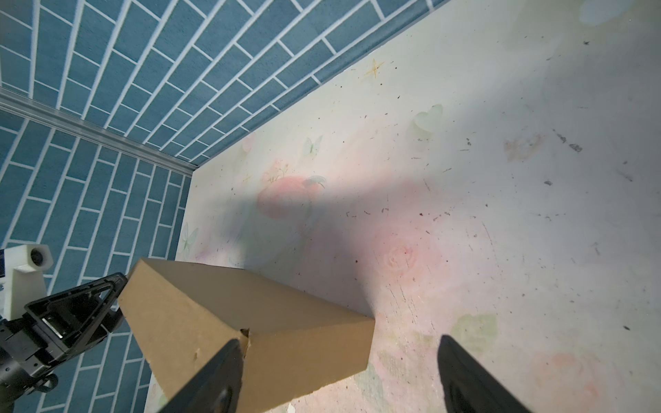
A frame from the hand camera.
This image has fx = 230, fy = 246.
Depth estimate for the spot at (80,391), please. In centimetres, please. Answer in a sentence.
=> The camera sees the spot at (80,391) at a depth of 52.8 centimeters.
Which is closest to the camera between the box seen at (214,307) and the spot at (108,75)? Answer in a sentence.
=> Of the box seen at (214,307) and the spot at (108,75), the lower depth value goes to the box seen at (214,307).
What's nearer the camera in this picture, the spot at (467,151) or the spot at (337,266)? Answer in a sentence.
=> Of the spot at (467,151) and the spot at (337,266), the one in front from the camera's view is the spot at (467,151).
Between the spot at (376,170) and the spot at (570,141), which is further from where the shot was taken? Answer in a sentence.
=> Of the pair the spot at (570,141) and the spot at (376,170), the one farther out is the spot at (376,170).
